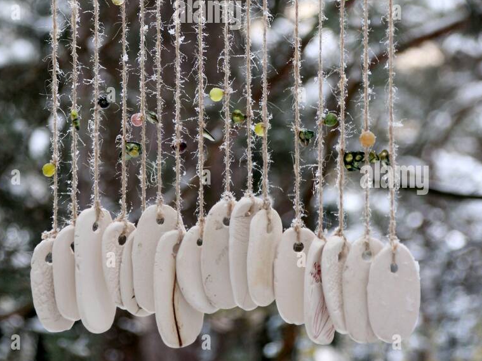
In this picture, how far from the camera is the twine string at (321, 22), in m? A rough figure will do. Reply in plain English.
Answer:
Looks like 0.82 m.
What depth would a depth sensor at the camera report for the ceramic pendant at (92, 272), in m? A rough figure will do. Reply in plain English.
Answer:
That's 0.84 m.
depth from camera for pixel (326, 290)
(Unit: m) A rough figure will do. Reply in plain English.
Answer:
Somewhere near 0.79 m.
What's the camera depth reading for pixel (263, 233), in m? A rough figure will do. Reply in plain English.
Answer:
It's 0.81 m away.
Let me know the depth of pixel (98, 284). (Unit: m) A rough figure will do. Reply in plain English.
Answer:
That's 0.84 m.
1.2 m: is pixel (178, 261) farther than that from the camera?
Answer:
No
